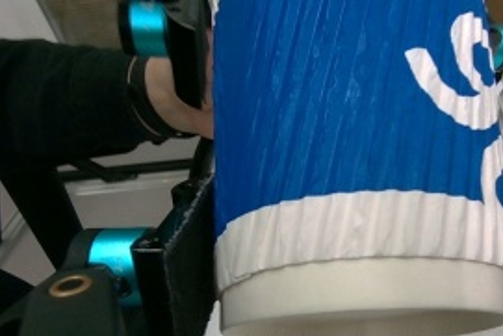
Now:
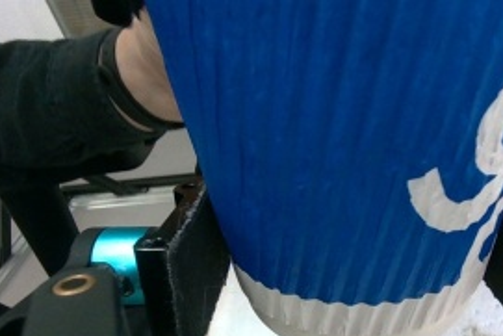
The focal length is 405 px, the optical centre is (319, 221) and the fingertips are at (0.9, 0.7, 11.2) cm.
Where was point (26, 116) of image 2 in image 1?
[46, 113]
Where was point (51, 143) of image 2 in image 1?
[67, 138]
